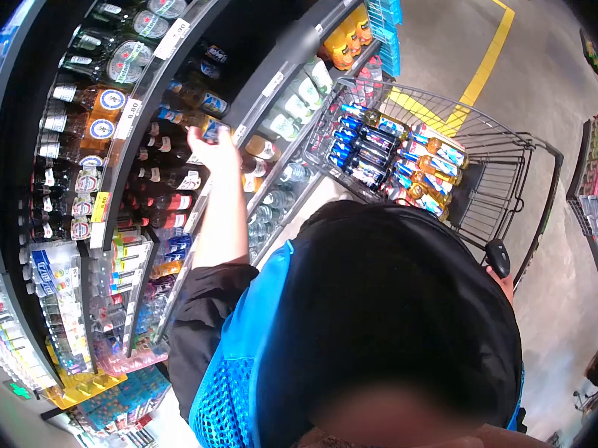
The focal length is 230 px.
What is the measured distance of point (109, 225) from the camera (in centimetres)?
45.0

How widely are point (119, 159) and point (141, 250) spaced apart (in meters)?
0.373

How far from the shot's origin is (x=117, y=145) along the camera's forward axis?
39.2 centimetres

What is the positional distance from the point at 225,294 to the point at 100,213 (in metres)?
0.454

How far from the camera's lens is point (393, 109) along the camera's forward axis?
169.0 centimetres

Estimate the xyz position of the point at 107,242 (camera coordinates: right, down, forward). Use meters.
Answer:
(-0.529, 0.047, 0.471)

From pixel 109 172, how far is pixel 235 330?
1.730 ft

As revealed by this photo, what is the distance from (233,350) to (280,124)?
32.52 inches

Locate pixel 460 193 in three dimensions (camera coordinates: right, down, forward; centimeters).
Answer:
(62.7, -12.2, 72.4)

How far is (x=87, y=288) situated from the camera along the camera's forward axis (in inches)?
19.63

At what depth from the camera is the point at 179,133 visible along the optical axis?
58.6 cm

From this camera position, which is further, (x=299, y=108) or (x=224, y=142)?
(x=299, y=108)

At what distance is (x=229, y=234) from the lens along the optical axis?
0.424 m

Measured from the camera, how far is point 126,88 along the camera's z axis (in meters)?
0.308

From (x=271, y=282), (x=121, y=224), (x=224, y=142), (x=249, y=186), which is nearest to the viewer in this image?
(x=271, y=282)

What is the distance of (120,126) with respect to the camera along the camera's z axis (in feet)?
1.117

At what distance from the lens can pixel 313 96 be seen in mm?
881

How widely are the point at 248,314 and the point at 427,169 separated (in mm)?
843

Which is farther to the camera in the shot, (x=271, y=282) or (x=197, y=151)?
(x=197, y=151)

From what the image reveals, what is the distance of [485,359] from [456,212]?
724mm

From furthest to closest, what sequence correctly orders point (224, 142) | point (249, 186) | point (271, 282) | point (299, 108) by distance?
point (249, 186), point (299, 108), point (224, 142), point (271, 282)

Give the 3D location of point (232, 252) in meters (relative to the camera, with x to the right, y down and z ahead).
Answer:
(-0.126, 0.053, 0.418)

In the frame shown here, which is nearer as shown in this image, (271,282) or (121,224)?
(271,282)
